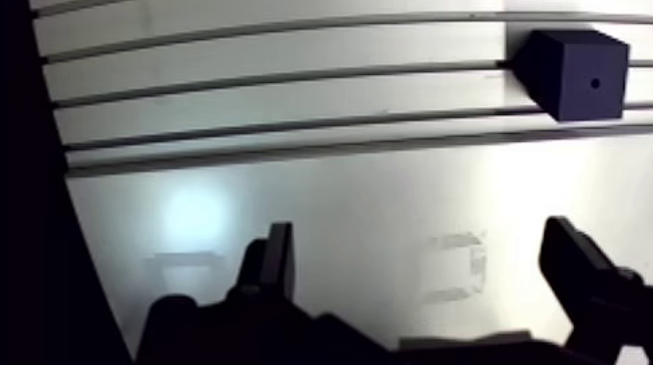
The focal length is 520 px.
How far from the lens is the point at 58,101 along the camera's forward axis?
1.604 ft

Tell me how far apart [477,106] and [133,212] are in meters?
0.38

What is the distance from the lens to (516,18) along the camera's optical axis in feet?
1.53

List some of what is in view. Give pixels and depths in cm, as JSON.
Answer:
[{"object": "dark block", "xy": [574, 73], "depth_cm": 41.7}]

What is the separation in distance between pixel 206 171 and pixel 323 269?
6.83 inches

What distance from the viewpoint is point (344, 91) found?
1.621ft

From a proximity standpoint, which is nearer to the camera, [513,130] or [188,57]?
[188,57]

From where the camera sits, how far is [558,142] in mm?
518

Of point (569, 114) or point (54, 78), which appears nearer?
point (569, 114)

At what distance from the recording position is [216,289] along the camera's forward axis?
1.921ft

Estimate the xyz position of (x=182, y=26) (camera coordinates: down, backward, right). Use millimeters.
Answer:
(-147, -458, -136)

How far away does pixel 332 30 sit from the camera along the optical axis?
0.47 m

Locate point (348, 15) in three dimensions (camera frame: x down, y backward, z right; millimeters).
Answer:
(-154, -459, 20)

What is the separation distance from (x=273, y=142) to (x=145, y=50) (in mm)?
158

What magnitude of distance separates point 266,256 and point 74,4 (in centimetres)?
43.0

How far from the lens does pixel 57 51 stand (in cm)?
46.0

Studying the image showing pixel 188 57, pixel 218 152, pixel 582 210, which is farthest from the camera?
pixel 582 210

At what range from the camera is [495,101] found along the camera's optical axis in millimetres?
501
